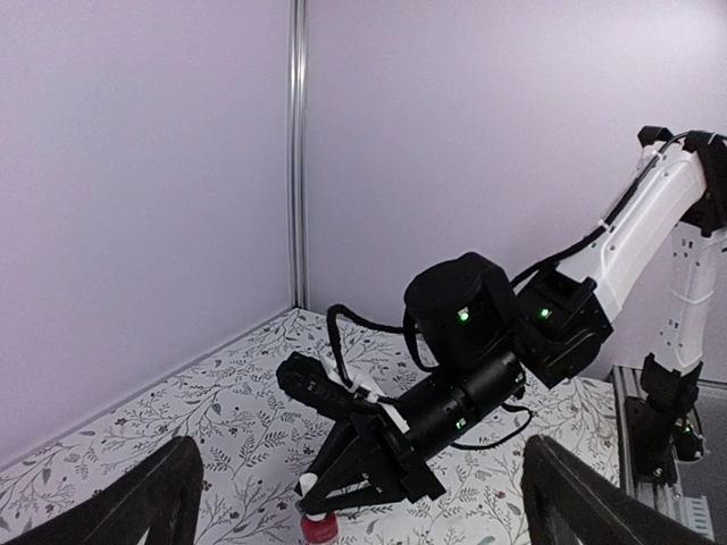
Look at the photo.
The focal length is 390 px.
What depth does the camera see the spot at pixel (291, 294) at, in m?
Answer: It's 0.939 m away.
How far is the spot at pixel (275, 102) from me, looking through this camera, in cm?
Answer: 76.7 cm from the camera.
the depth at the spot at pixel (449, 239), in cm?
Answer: 74.2 cm from the camera.
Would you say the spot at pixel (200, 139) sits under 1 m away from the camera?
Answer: Yes.
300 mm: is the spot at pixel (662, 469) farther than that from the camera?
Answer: Yes.
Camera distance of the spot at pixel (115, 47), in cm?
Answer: Estimated at 43.0 cm.
